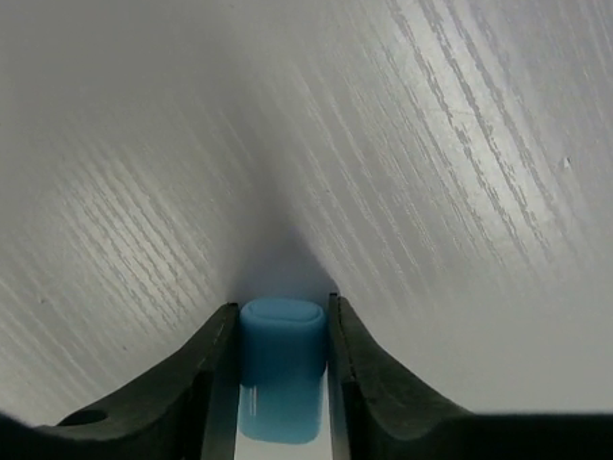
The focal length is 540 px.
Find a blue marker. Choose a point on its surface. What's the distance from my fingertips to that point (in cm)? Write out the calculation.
Where the fingertips would meet: pixel (285, 309), depth ≈ 14.9 cm
Blue marker: pixel (282, 330), depth ≈ 12.8 cm
Forward = object depth − fingertip depth = 12.8 − 14.9 = -2.1 cm
Right of the fingertips ≈ 0.0 cm
Down from the fingertips ≈ 0.2 cm
Straight-line distance = √(forward² + right² + down²) = √((-2.1)² + 0.0² + 0.2²) = 2.1 cm
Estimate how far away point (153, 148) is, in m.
0.128
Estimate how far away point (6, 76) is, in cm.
12.0
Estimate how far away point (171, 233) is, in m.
0.136
